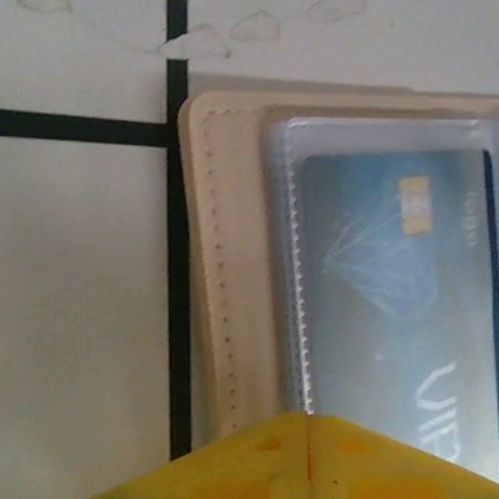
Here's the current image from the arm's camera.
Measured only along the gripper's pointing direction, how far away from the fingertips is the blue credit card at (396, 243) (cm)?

Roughly 3.0 centimeters.

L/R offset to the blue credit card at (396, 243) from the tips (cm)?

Should be 1.8 centimeters to the right.

